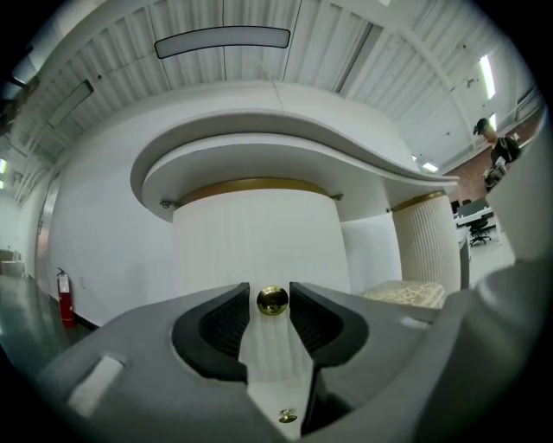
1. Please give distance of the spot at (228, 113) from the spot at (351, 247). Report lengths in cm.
roughly 84.0 cm
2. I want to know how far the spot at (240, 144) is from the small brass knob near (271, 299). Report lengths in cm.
It's about 14.7 cm.
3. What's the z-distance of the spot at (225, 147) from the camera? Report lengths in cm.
Looks like 11.2 cm.
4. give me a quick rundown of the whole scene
Fisheye view from a gripper, with its dark-padded fingers on either side of a shiny brass knob on a white piece of furniture. Behind it is a white unit with a wavy top and gold trim, against a white wall with a red fire extinguisher on the left. A person in a dark cap and an office chair are visible on the right, under a white ceiling with long lights.
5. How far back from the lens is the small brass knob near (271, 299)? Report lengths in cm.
10.7 cm or so.
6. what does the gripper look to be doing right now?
Reaching for or gripping a round brass knob
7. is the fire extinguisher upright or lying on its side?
Upright, near the wall
